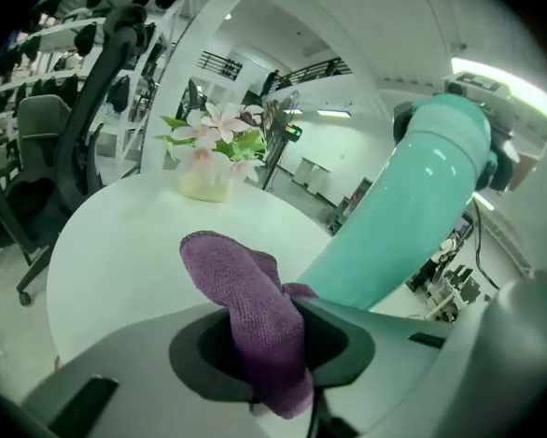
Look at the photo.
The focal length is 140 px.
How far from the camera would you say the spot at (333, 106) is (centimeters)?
approx. 331.4 centimeters
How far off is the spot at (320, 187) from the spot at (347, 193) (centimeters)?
approx. 84.3 centimeters
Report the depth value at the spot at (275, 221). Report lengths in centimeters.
approx. 31.8 centimeters
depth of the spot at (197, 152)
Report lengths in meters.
approx. 0.157 meters
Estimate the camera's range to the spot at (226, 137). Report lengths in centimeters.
approx. 16.9 centimeters
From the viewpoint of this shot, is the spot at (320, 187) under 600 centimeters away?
yes
